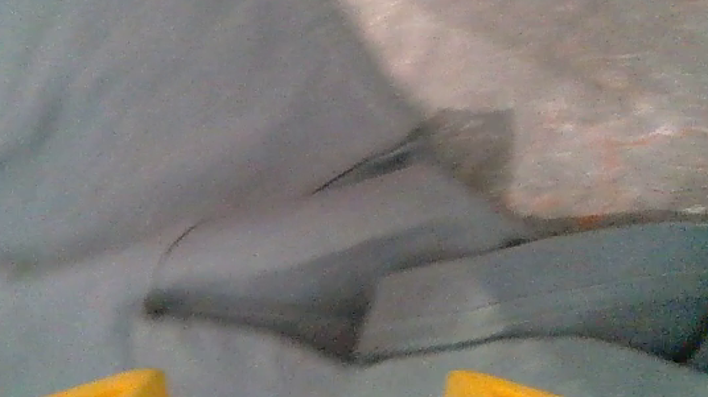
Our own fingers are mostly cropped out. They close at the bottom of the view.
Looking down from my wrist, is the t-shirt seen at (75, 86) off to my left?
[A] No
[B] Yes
B
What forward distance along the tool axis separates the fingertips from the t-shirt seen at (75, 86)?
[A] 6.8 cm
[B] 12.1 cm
B
